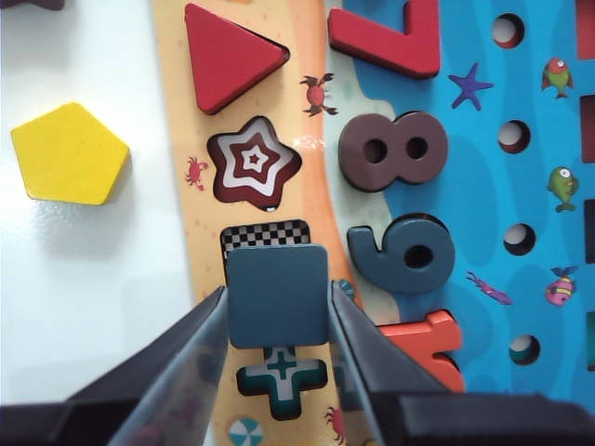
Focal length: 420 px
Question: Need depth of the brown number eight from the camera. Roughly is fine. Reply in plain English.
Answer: The brown number eight appears at a camera distance of 0.15 m.

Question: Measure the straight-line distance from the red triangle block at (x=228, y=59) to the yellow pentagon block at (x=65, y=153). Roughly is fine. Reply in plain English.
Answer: Between the red triangle block at (x=228, y=59) and the yellow pentagon block at (x=65, y=153), the distance is 0.06 m.

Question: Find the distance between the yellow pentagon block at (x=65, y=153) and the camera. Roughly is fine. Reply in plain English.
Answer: Measured from the camera, the yellow pentagon block at (x=65, y=153) is 0.14 m away.

